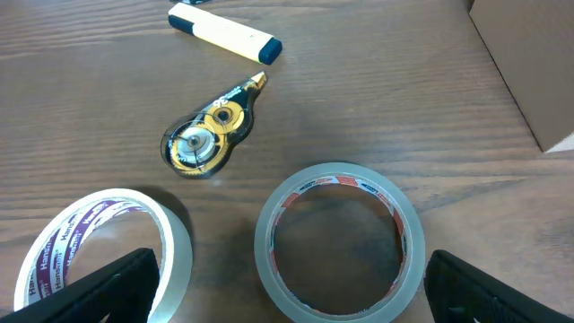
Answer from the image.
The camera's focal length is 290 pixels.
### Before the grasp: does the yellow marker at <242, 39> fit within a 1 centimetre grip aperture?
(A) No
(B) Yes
A

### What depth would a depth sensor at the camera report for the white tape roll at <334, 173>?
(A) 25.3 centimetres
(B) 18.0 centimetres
B

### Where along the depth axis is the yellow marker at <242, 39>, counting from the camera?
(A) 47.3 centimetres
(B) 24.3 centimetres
B

